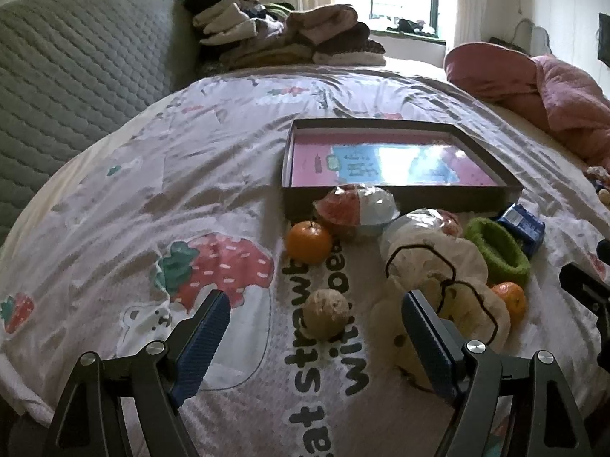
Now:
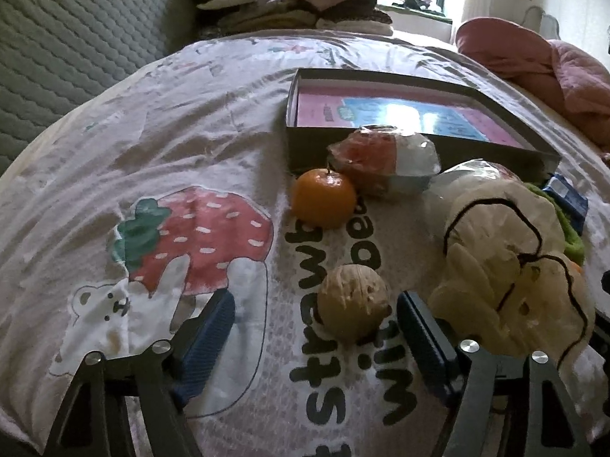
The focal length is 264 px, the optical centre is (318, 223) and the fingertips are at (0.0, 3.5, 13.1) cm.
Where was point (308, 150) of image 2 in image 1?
[299, 202]
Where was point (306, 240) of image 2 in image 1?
[297, 272]
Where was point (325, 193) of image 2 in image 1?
[308, 241]
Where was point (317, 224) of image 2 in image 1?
[304, 262]
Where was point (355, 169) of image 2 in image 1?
[331, 221]
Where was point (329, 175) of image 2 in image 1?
[312, 227]
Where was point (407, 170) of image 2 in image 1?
[369, 221]
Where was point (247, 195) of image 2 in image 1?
[254, 239]
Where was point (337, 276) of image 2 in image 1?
[314, 296]
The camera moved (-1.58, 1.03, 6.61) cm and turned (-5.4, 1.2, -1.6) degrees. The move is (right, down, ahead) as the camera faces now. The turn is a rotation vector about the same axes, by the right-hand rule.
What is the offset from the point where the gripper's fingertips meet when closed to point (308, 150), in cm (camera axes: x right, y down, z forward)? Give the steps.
In image 1: (299, 202)
Lens distortion: too large to triangulate
Depth by eye ≈ 19.4 cm
Right of the camera = (x - centre x) · depth / focal length = (308 - 318) · 19.4 / 264 = -0.7 cm
Down from the camera = (y - centre y) · depth / focal length = (150 - 223) · 19.4 / 264 = -5.4 cm
From the fingertips = (right, down, depth) - fingertips = (-0.7, -5.4, 19.4) - (0.0, 3.5, 13.1) = (-0.7, -8.9, 6.3) cm
Between the fingers? no
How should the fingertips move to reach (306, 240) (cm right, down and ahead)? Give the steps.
In image 1: (297, 272)
Lens distortion: small
With the camera's turn undone = (297, 272) rotated by (5.4, -1.2, 1.6) degrees = (291, 246)
Parallax in x = 291 - 306 = -15 px
Pixels from centre = 291 - 318 = -27 px
Depth = (focal length · move right - pixels from centre · move ahead) / parallax = (264 · (-1.58) - (-27) · 6.61) / (-15) = (-417.12 - (-178.47)) / (-15) = -238.65 / (-15) = 15.9 cm
Right of the camera = (x - centre x) · depth / focal length = (306 - 318) · 15.9 / 264 = -0.7 cm
Down from the camera = (y - centre y) · depth / focal length = (240 - 223) · 15.9 / 264 = 1.0 cm
From the fingertips = (right, down, depth) - fingertips = (-0.7, 1.0, 15.9) - (0.0, 3.5, 13.1) = (-0.7, -2.5, 2.8) cm
Between the fingers? no
